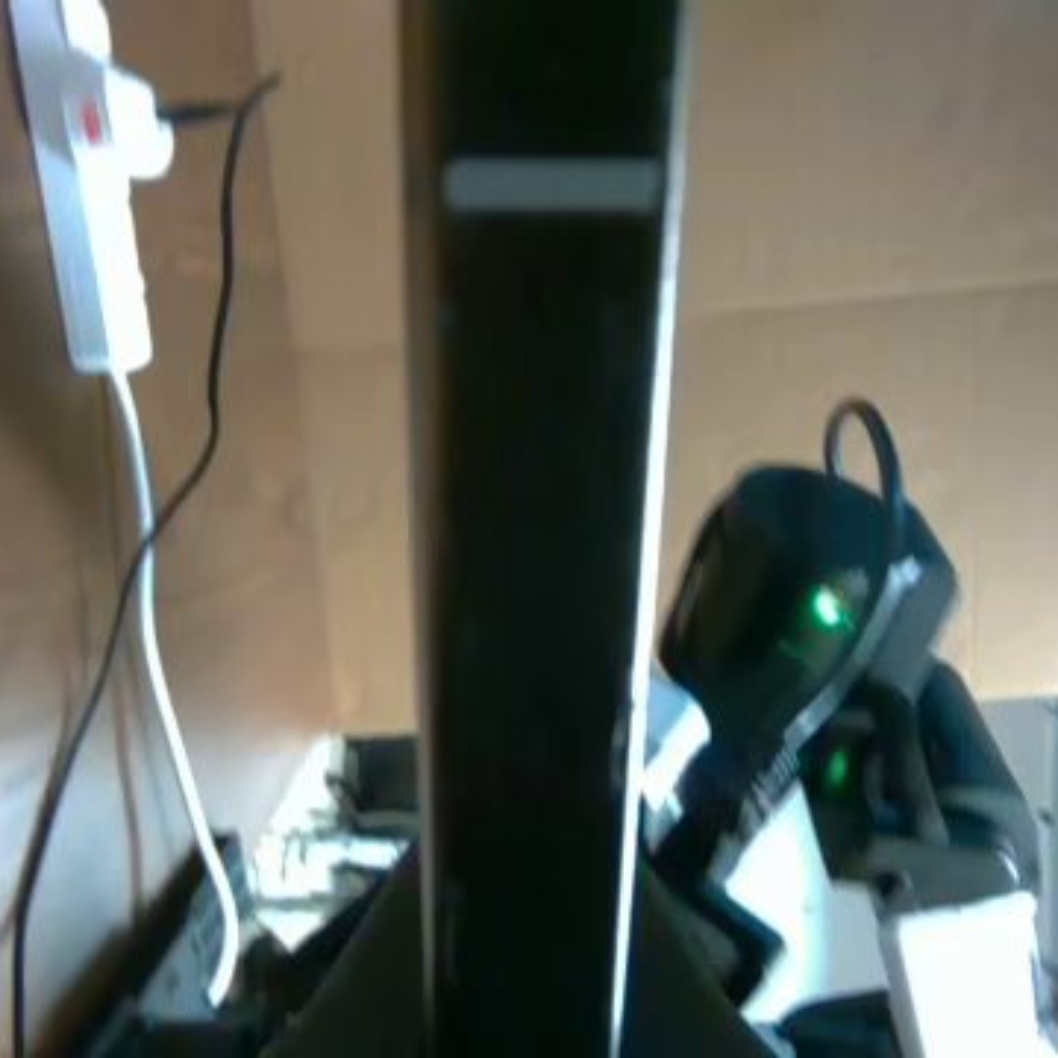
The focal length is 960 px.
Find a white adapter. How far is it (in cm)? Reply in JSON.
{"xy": [98, 133], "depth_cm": 48.7}
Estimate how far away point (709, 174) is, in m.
0.87
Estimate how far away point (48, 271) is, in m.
0.51
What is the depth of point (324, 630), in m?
1.00
